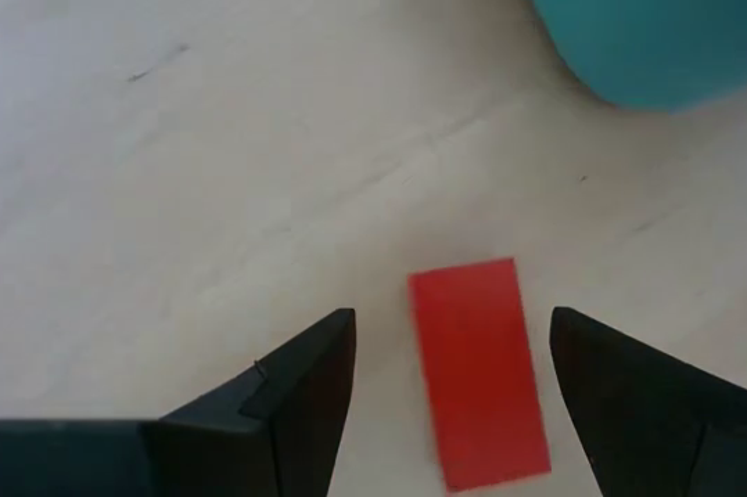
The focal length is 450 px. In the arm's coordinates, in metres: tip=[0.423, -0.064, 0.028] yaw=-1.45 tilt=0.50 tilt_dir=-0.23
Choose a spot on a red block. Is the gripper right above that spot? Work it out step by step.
Red block: pixel (467, 302)
Going straight down, the gripper lands at: (432, 327)
Gap right in the image ~ 0.010 m
Gap up in the image ~ 0.007 m
Image right, in the arm's axes = (cos(yaw), sin(yaw)) = (cos(-1.45), sin(-1.45)) = (0.121, -0.993)
Image up, in the arm's axes = (-sin(yaw), cos(yaw)) = (0.993, 0.121)
Move = gap right * image right + gap up * image up = 0.010 * (0.121, -0.993) + 0.007 * (0.993, 0.121) = (0.008, -0.009) m
Goal = tip + move = (0.423, -0.064) + (0.008, -0.009) = (0.431, -0.073) m
Distance to move = sqrt(0.008**2 + (-0.009)**2) = 0.012 m
Lined up (within 0.02 m)? 0.012 < 0.02, so yes
